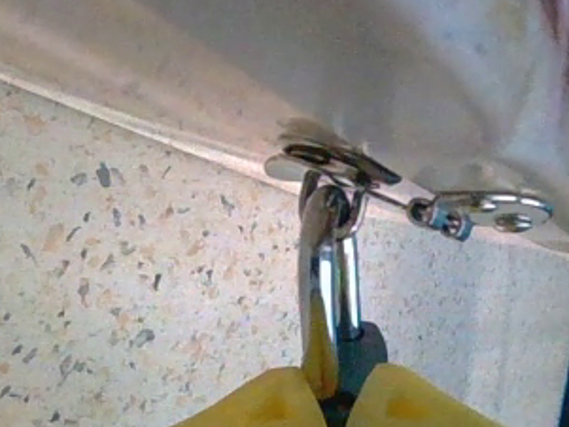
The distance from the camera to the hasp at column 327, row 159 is 0.09 meters.
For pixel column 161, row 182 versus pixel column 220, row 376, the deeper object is pixel column 220, row 376.
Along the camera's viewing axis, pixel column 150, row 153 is 0.15 meters out.
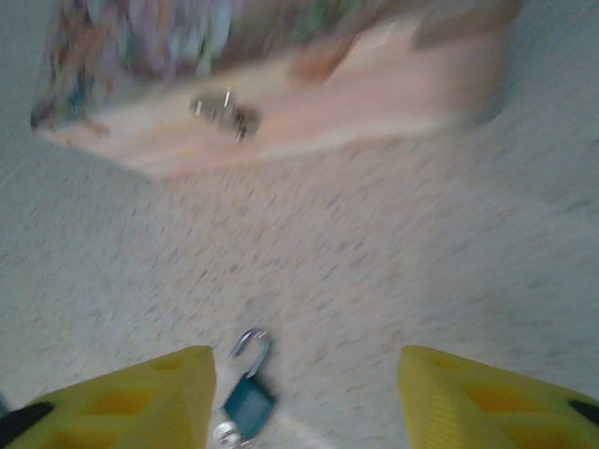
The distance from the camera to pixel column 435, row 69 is 0.14 meters.
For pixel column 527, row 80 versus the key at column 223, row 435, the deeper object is the key at column 223, row 435.
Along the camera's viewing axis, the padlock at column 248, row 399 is 0.20 meters out.
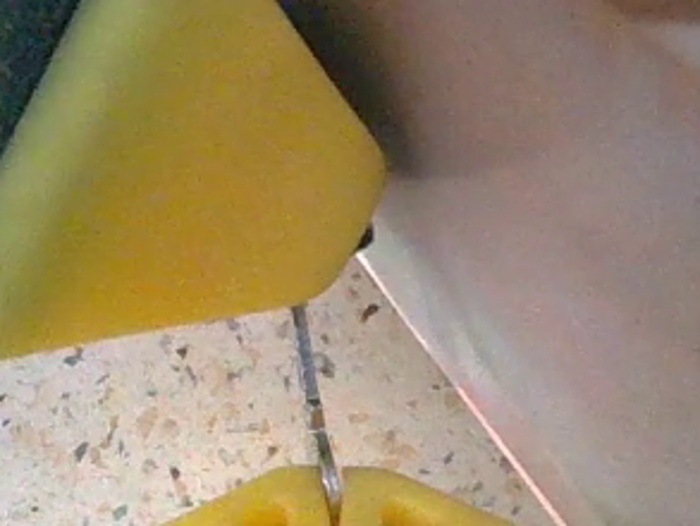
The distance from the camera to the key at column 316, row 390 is 0.15 meters.
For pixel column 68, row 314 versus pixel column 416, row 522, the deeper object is pixel column 416, row 522.
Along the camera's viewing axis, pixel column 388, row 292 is 0.15 meters out.
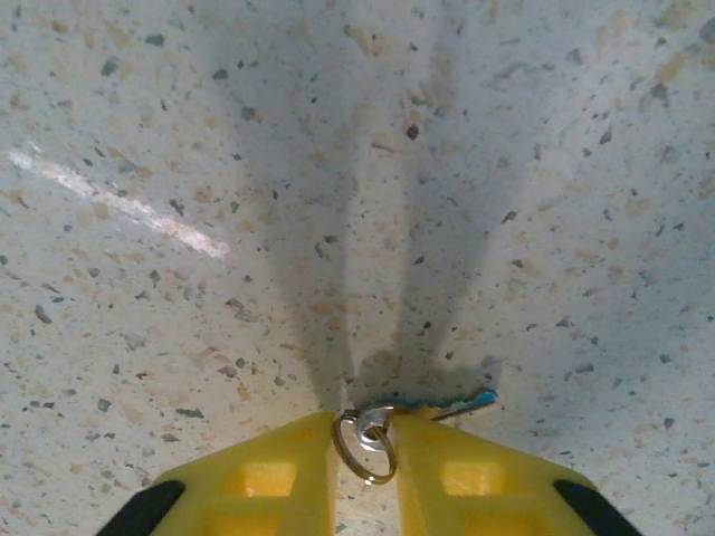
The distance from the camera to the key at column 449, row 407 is 0.09 meters.
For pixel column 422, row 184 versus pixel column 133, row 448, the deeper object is pixel column 133, row 448.
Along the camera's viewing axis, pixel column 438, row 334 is 0.08 meters out.
